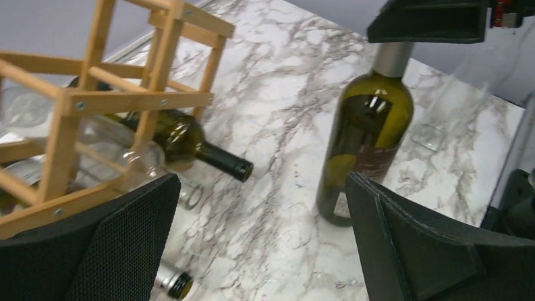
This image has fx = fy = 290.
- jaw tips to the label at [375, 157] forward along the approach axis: 9 cm
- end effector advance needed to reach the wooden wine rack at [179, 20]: 23 cm
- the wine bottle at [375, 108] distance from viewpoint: 26 cm
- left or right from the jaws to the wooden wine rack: left
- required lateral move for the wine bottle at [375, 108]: right
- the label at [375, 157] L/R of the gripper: right
